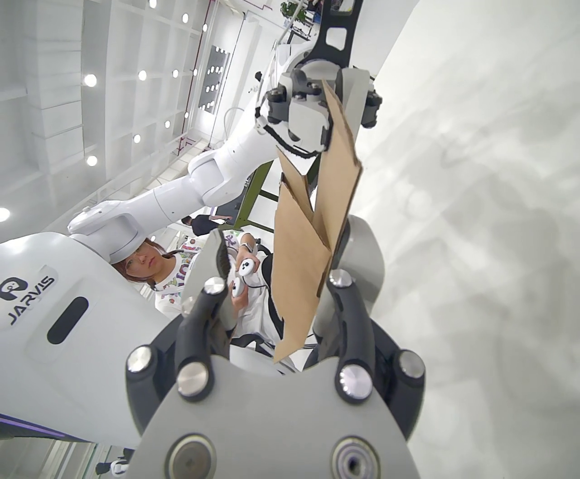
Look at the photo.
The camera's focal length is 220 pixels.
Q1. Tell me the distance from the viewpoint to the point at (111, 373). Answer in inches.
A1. ~11.5 in

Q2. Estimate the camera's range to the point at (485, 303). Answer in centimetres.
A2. ~17.7 cm

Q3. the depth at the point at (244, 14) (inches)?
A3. ~201.8 in

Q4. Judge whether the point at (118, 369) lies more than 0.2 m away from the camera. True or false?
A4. true

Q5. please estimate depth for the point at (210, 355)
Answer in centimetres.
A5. ~6.7 cm

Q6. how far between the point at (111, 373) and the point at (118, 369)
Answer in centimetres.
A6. ~1.0 cm

